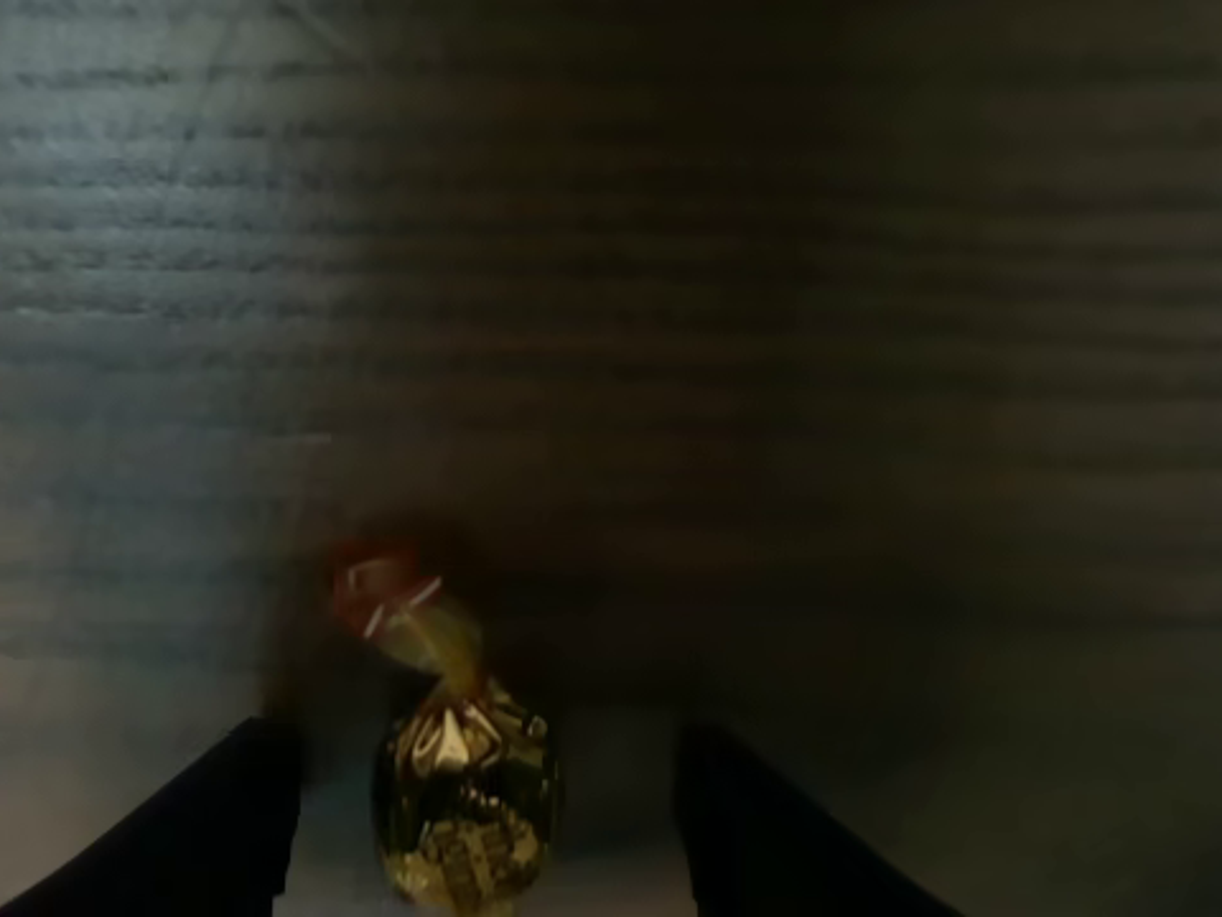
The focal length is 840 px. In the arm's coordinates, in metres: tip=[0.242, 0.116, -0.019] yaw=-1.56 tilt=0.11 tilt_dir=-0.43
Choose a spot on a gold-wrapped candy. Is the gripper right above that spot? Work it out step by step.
Gold-wrapped candy: pixel (467, 780)
Spot straight below the gripper: (499, 722)
Gap right in the image ≈ -0.004 m
Gap up in the image ≈ 0.005 m (as if seen from straight overhead; perspective puts the point's pixel below the landing spot)
Image right, in the arm's axes = (cos(yaw), sin(yaw)) = (cos(-1.56), sin(-1.56)) = (0.011, -1.000)
Image up, in the arm's axes = (-sin(yaw), cos(yaw)) = (1.000, 0.011)
Move = gap right × image right + gap up × image up = -0.004 × (0.011, -1.000) + 0.005 × (1.000, 0.011) = (0.005, 0.004) m
New position = tip + move = (0.242, 0.116) + (0.005, 0.004) = (0.247, 0.120) m
Length of the move = √(0.005² + 0.004²) = 0.006 m
Lined up (within 0.02 m)? 0.006 < 0.02, so yes
